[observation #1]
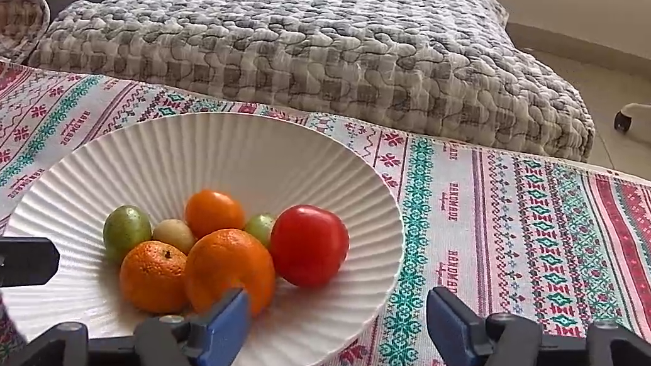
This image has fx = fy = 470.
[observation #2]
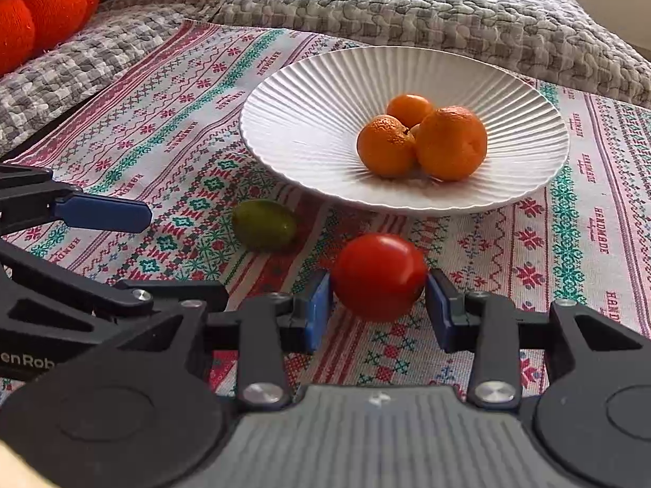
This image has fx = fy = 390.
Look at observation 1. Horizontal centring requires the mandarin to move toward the right.
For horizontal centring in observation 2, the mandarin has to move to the left.
